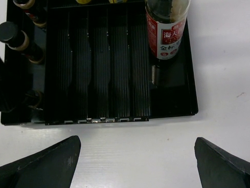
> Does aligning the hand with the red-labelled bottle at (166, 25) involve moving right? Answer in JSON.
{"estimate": true}
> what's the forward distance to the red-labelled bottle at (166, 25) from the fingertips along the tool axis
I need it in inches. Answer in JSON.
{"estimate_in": 8.3}
